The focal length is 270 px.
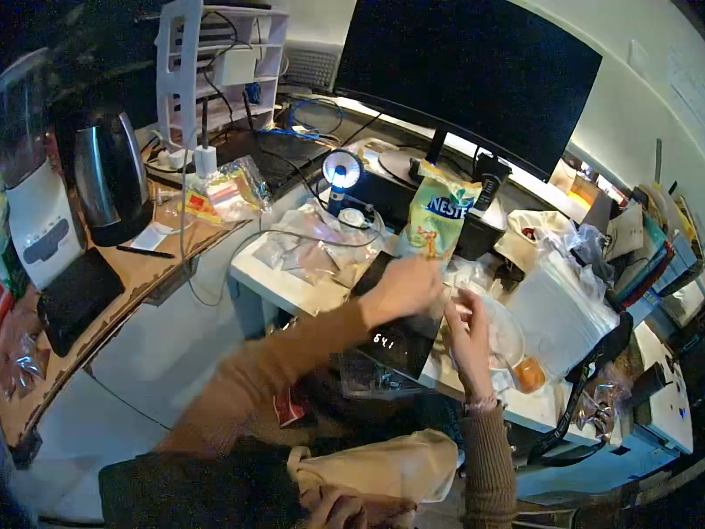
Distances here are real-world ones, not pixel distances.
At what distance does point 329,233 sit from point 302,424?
682 mm

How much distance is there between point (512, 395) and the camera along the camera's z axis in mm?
375

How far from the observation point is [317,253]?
492 mm

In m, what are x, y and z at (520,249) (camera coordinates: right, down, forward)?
(0.373, -0.034, 0.515)

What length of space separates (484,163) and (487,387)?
454mm

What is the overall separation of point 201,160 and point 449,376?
1.986 feet

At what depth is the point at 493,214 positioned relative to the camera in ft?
1.850

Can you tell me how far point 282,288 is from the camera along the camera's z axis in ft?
1.474

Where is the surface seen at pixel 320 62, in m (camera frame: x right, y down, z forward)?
(-0.125, -0.754, 0.797)

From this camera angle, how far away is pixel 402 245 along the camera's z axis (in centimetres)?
53.3

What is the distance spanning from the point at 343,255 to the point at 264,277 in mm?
153

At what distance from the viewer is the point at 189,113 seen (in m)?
0.465

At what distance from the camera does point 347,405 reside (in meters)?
0.681

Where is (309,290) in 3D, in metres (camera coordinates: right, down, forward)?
(-0.076, 0.045, 0.464)

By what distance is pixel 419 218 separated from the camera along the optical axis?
0.508 m

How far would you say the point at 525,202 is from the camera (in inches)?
28.25
